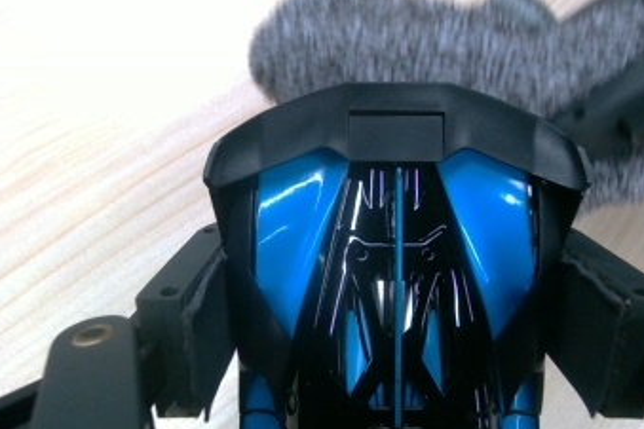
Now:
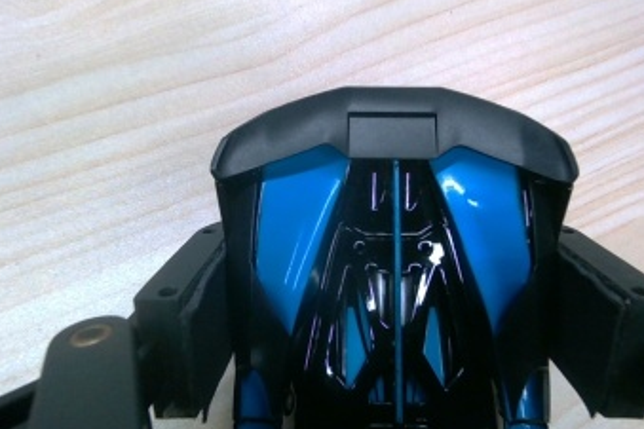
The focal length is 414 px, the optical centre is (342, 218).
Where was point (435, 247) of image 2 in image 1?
moved
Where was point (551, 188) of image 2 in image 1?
on the gripper
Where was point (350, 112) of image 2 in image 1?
moved
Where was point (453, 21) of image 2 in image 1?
[87, 260]
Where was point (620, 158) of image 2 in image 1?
hidden
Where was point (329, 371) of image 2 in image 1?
moved
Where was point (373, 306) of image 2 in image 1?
moved
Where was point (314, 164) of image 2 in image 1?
moved
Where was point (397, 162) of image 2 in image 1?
moved
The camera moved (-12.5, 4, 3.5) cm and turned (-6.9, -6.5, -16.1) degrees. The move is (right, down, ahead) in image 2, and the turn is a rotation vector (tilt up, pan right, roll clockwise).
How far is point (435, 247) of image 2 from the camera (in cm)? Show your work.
Match in image 1: it moved, so can't triangulate
Estimated depth ≈ 7.5 cm
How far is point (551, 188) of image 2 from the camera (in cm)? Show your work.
Match in image 1: it moves with the camera, so can't triangulate
Estimated depth ≈ 7.5 cm
